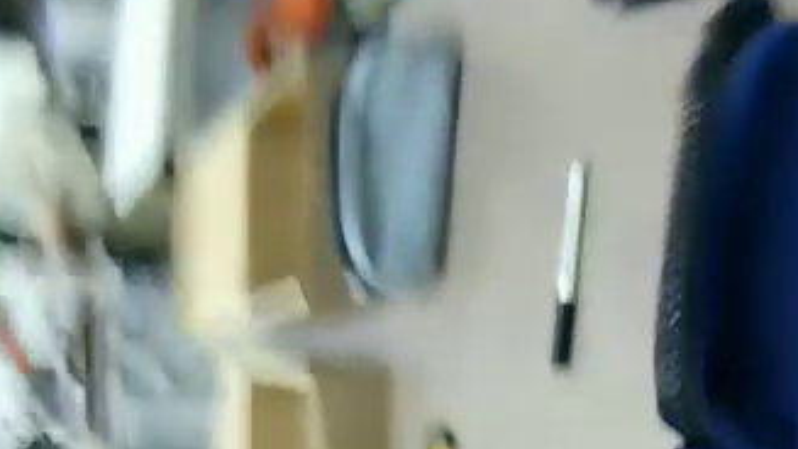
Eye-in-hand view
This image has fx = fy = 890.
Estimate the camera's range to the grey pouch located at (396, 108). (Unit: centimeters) Depth: 72 centimeters.
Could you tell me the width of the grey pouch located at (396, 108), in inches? Just about 4 inches.
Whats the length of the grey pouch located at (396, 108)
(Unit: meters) Estimated 0.22 meters.
